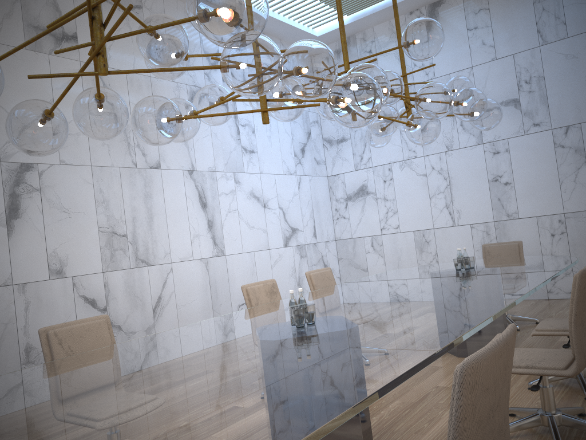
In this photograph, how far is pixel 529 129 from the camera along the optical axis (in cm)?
766

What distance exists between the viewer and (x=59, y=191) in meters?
5.59

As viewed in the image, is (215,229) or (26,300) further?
(215,229)

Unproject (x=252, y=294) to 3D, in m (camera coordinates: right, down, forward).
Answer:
(-0.38, 0.68, 4.66)

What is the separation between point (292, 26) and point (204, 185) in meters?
3.40

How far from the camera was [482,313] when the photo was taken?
2.69 m

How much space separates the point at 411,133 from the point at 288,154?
510 centimetres

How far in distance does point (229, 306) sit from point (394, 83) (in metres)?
4.48

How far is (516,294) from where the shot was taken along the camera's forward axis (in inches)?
126

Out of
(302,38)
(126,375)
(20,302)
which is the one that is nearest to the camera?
(126,375)

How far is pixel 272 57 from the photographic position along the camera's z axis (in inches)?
86.6

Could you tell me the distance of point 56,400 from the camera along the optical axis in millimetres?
1988

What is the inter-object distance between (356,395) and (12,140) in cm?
200

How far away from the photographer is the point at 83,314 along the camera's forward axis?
5.63m

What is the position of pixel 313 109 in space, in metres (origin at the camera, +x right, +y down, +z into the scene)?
(0.40, -2.13, 9.82)

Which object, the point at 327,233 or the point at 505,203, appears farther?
the point at 327,233

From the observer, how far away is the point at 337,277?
9.74 m

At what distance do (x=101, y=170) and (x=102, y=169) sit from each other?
18 millimetres

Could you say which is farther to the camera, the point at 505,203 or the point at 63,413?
the point at 505,203

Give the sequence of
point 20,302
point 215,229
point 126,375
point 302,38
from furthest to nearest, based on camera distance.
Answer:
point 302,38 > point 215,229 > point 20,302 > point 126,375

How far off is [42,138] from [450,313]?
7.55ft

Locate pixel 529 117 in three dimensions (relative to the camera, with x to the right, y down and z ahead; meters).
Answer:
(3.57, -1.54, 7.67)

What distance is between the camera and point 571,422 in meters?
2.98
